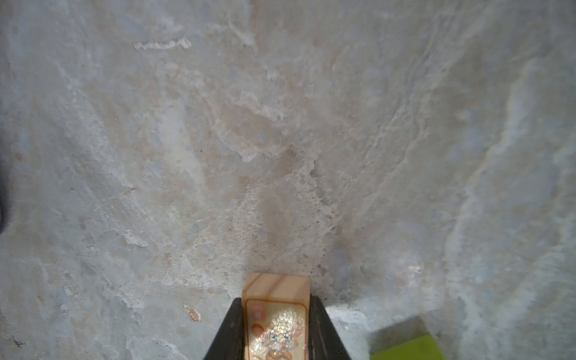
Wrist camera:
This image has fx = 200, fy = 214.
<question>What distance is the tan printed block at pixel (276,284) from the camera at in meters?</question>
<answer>Approximately 0.092 meters.</answer>
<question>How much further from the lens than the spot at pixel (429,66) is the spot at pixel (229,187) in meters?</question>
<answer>Approximately 0.026 meters.</answer>
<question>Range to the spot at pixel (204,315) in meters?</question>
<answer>Approximately 0.116 meters.</answer>
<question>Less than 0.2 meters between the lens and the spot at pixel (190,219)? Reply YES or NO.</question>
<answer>YES.</answer>
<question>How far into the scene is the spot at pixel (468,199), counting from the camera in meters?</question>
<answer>Approximately 0.075 meters.</answer>
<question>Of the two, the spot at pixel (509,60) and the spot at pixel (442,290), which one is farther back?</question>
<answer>The spot at pixel (442,290).</answer>
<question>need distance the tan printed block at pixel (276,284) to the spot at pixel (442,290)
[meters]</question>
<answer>Approximately 0.070 meters.</answer>
